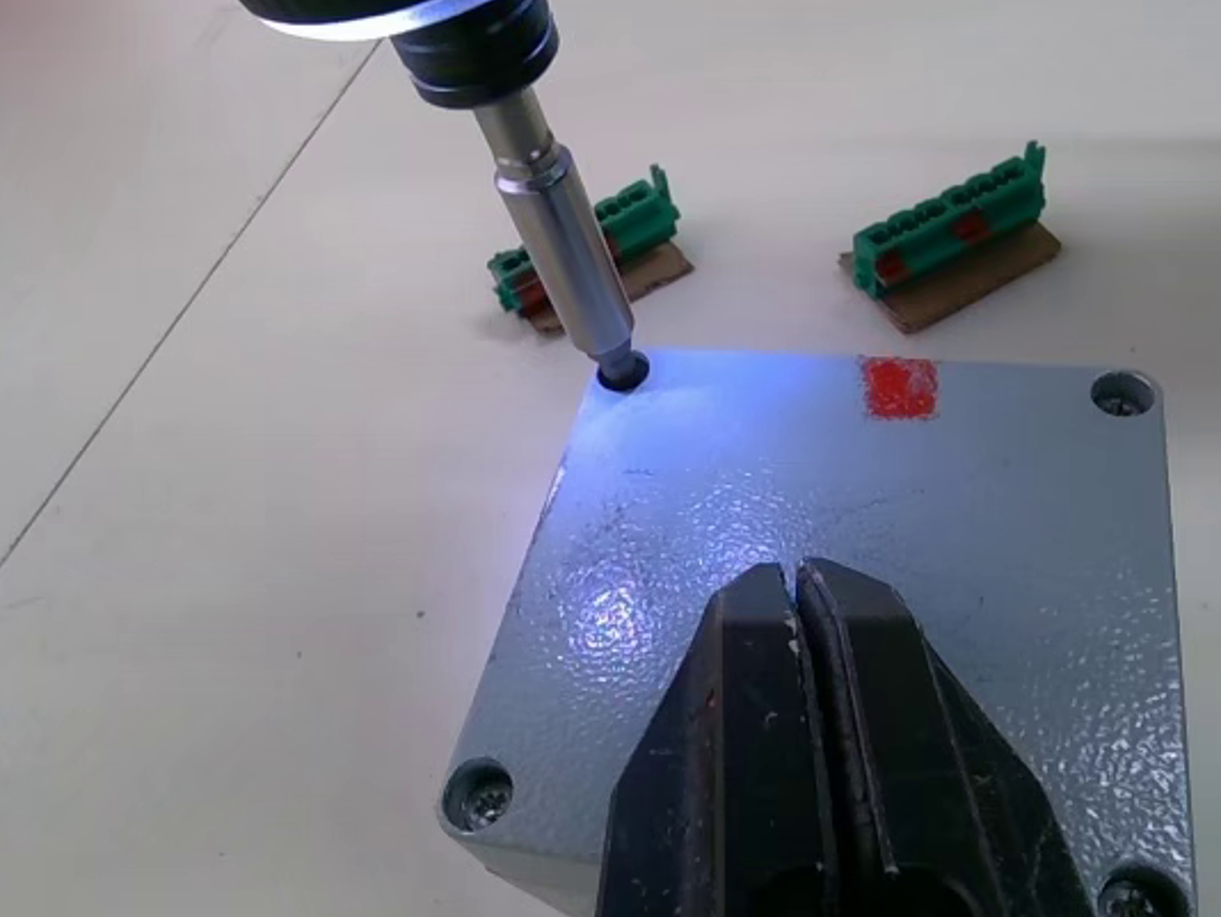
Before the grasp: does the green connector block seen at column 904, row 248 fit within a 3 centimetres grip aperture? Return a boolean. True
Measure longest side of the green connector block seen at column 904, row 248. 4.7 centimetres.
